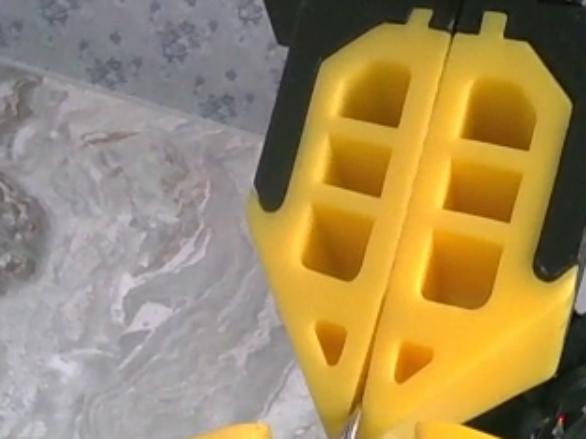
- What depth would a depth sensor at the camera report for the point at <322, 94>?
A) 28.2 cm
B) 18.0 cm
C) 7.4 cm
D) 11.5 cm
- D
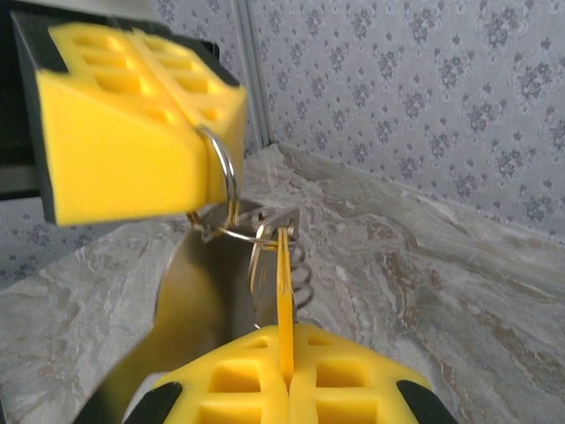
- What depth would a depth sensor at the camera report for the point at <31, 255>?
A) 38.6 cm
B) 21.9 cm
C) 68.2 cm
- C
